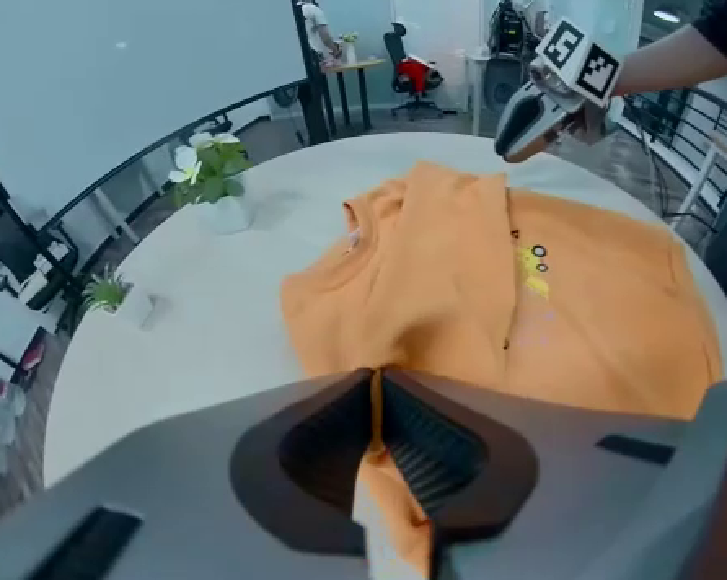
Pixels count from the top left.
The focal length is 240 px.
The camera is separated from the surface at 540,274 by 22 centimetres.
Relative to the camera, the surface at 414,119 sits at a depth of 240 centimetres.
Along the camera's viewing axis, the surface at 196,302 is 28 centimetres out.
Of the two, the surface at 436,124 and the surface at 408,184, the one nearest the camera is the surface at 408,184.
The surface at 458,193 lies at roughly 28 centimetres from the camera.
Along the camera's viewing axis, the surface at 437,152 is 42 centimetres out.
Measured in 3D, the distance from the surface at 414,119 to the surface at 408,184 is 285 centimetres.
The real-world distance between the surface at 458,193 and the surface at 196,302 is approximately 36 centimetres.
